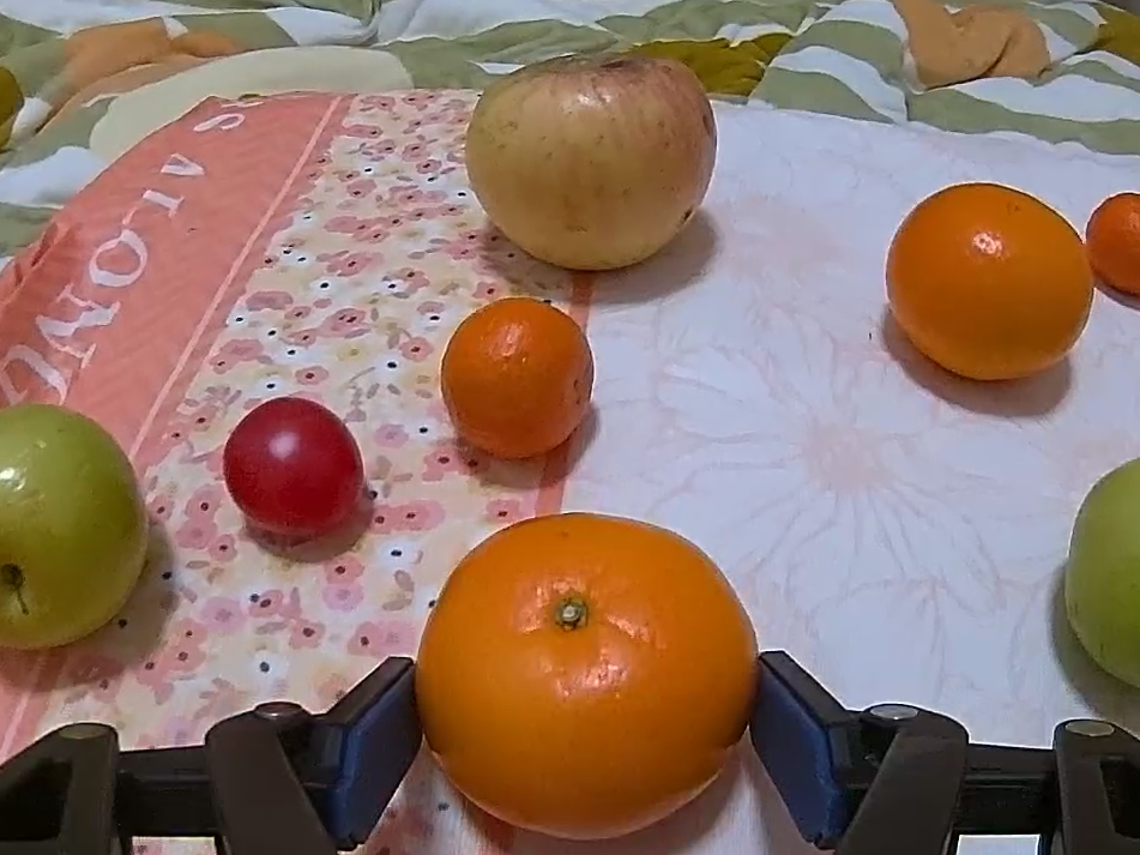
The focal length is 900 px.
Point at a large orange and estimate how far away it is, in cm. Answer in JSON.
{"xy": [587, 656], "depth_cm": 13.1}
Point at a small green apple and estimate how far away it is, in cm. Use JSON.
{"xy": [28, 510], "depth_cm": 15.6}
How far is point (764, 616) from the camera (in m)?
0.192
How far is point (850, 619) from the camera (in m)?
0.191
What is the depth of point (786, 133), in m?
0.332
